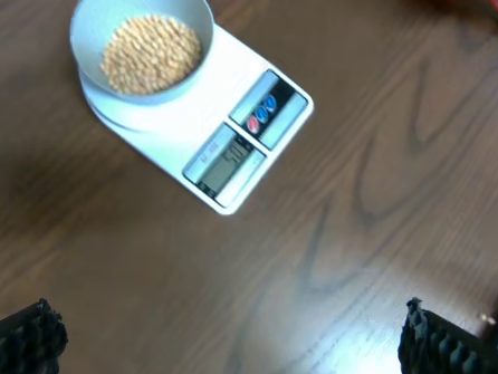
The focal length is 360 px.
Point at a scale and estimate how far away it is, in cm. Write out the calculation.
Position in the image: (213, 135)
Opposite edges: (147, 156), (237, 40)
Span in pixels = √((237 − 147)² + (156 − 40)²) = 147 px
Physical span ≈ 15.3 cm
Depth = focal length × physical span ÷ span in pixels = 360 × 15.3 ÷ 147 = 37.5 cm
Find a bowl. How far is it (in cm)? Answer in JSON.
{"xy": [92, 27], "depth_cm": 31.9}
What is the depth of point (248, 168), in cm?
35.7
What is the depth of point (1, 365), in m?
0.075
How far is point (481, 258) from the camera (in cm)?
36.9
